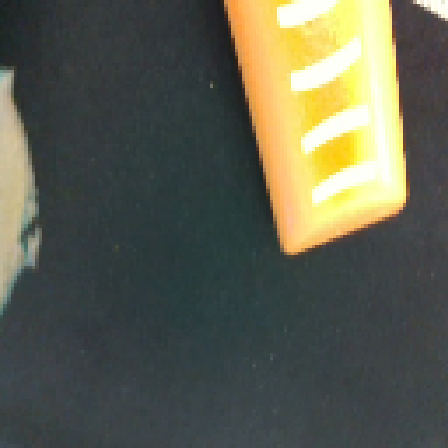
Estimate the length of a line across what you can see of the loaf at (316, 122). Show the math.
True span ≈ 4.5 cm
Opposite edges: (254, 128), (401, 114)
Span in the image = √((401 − 254)² + (128 − 114)²) = 148 px
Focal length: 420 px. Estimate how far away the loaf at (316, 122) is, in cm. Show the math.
Depth = focal length × true span ÷ span in the image = 420 × 4.5 ÷ 148 = 12.8 cm
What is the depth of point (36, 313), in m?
0.18
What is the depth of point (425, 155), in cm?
15.6
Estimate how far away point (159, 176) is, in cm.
15.8
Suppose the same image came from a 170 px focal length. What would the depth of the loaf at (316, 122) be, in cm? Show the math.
Depth = focal length × true span ÷ span in the image = 170 × 4.5 ÷ 148 = 5.2 cm
